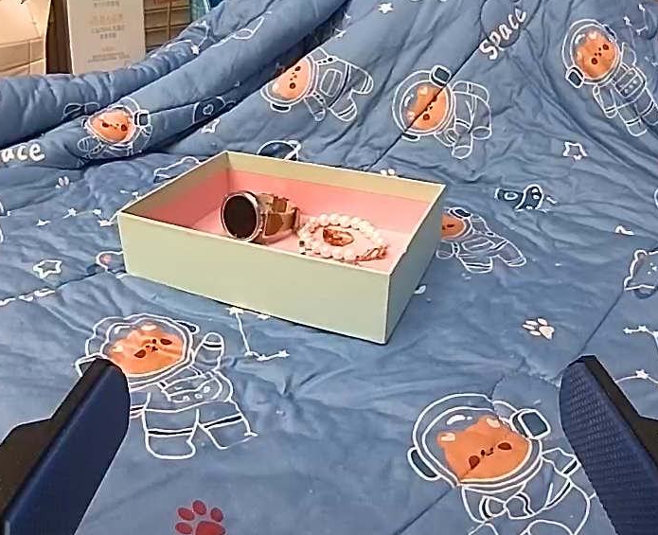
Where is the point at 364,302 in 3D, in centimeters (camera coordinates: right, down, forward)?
(2.0, 2.0, 33.7)

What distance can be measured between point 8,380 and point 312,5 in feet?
1.702

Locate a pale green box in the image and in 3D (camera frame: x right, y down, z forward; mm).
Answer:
(281, 274), at (-28, 4, 351)

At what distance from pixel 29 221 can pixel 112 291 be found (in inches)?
5.25

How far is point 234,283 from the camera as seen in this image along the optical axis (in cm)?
36.8

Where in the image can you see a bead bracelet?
(343, 240)

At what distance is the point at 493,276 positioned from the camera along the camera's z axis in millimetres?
417

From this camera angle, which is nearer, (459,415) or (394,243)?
(459,415)

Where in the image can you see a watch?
[242,215]

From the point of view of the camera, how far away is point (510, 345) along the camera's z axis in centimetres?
34.8

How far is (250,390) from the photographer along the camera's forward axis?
1.012 feet

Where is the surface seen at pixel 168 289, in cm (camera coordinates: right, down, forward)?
(-11.0, 1.6, 39.1)

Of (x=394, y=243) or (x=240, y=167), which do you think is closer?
(x=394, y=243)

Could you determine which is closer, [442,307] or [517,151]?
[442,307]

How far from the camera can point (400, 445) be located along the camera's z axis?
279 mm

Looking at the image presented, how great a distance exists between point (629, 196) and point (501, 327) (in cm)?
26.2

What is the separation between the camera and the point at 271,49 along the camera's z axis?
1.980 feet

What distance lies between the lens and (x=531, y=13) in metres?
0.556

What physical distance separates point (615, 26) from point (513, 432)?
47.5 centimetres

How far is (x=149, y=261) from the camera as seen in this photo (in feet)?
1.285
